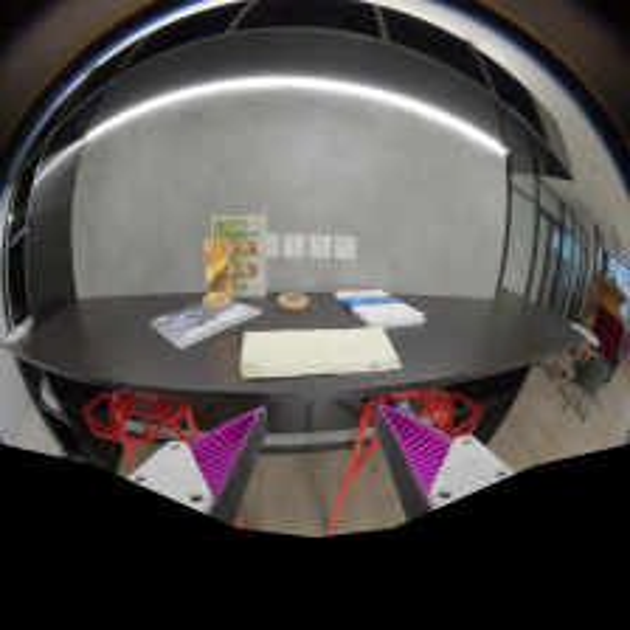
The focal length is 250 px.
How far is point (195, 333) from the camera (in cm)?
60.9
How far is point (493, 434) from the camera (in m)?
1.02
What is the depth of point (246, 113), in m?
0.70
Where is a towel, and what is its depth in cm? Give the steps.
Pixel: (350, 350)
Edge pixels: (242, 356), (391, 349)
Size in pixels = sqrt((391 - 242)^2 + (356 - 349)^2) = 149 px
Physical size ≈ 34.5 cm
Distance = focal length * physical size / size in pixels = 250 * 34.5 / 149 = 57.9 cm
